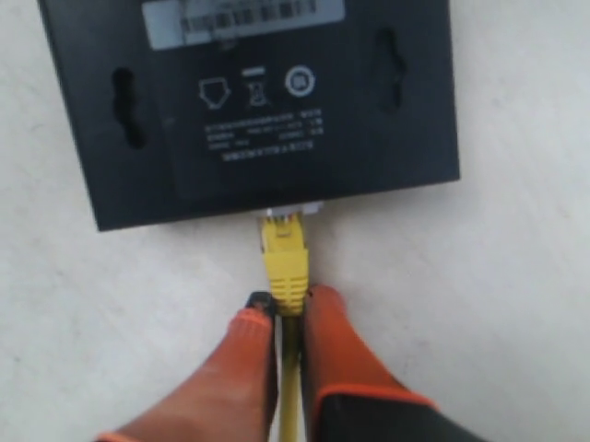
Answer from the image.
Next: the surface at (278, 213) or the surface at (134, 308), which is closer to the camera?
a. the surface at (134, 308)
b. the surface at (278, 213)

b. the surface at (278, 213)

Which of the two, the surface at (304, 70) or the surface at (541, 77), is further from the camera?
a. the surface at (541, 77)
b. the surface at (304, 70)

a. the surface at (541, 77)

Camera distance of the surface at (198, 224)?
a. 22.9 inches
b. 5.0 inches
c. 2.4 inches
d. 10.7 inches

b. 5.0 inches

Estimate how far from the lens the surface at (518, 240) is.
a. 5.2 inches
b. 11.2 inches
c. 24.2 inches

a. 5.2 inches

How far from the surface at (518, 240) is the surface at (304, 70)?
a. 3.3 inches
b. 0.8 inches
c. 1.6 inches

a. 3.3 inches

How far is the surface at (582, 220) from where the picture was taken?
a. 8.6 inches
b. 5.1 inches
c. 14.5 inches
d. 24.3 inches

b. 5.1 inches

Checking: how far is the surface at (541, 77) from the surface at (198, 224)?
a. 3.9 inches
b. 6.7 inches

a. 3.9 inches

